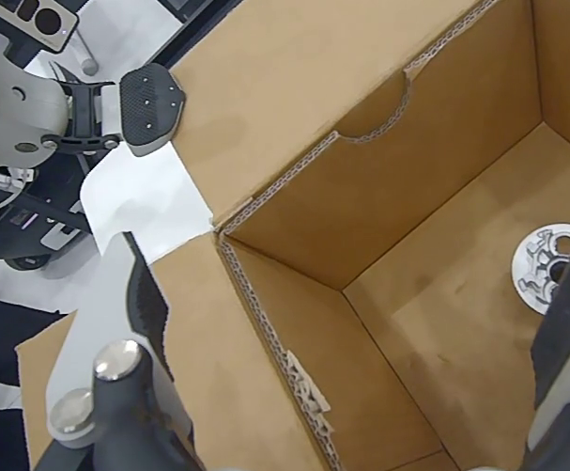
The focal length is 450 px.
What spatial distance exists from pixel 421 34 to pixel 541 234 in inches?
5.58

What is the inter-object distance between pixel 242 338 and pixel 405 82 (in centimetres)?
15.8

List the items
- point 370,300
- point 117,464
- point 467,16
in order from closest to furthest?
point 117,464 → point 467,16 → point 370,300

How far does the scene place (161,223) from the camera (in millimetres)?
531

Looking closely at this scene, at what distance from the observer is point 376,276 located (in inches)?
14.51

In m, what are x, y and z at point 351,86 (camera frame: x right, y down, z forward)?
(0.034, -0.077, 0.247)

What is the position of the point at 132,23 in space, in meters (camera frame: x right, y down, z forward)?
(-0.620, -0.817, 1.889)

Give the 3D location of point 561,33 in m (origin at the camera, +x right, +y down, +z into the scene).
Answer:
(0.151, -0.109, 0.223)

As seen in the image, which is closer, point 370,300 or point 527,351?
point 527,351

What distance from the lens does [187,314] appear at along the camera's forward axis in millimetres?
251

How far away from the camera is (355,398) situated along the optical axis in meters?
0.255

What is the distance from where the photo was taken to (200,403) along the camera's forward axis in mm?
227

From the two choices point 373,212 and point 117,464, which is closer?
point 117,464

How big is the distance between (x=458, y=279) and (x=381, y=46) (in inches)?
7.22

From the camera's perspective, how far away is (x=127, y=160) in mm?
595

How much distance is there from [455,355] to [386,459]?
0.370 ft

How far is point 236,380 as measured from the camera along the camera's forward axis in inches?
8.82

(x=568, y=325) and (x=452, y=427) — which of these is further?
(x=452, y=427)

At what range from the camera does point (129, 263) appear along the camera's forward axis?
110 mm

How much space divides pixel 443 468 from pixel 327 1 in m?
0.295

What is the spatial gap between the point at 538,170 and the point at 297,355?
0.752ft

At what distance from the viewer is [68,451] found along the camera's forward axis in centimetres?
8.8

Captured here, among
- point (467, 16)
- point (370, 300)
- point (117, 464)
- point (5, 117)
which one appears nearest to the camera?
point (117, 464)
